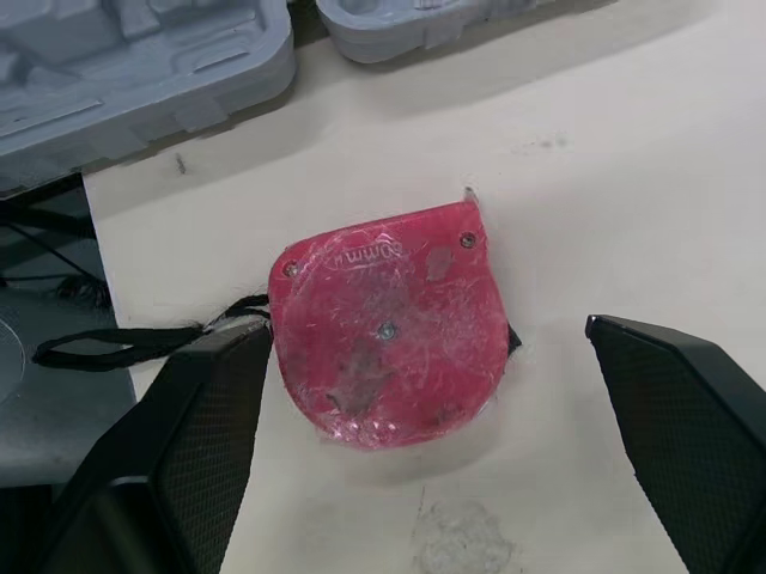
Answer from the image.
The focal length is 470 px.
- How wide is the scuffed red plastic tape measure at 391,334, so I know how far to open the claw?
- 5.3 centimeters
